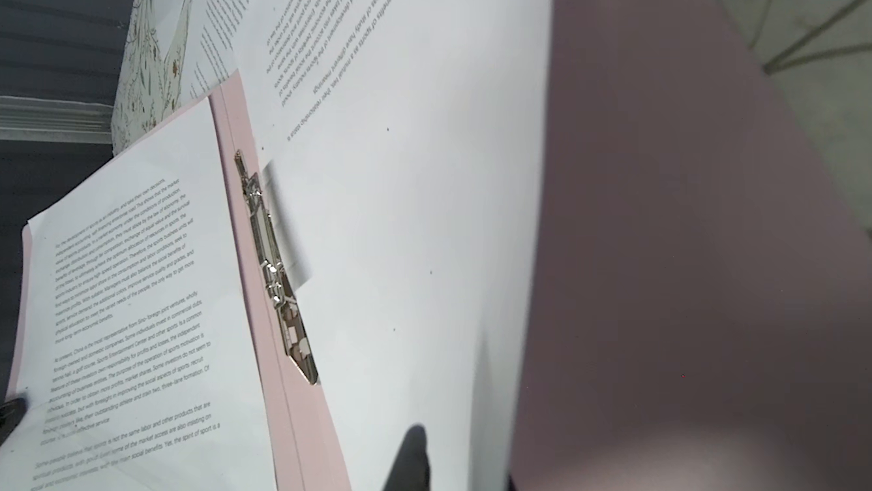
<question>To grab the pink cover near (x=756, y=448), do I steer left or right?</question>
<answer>right</answer>
